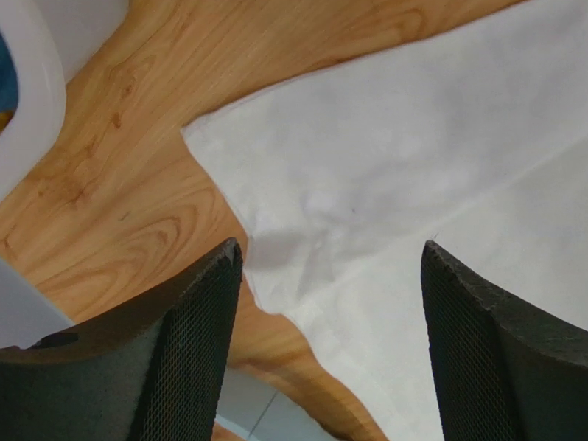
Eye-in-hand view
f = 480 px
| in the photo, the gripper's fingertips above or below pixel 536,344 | above |
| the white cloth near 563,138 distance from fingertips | 12.8 cm |
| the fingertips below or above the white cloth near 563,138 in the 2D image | below |
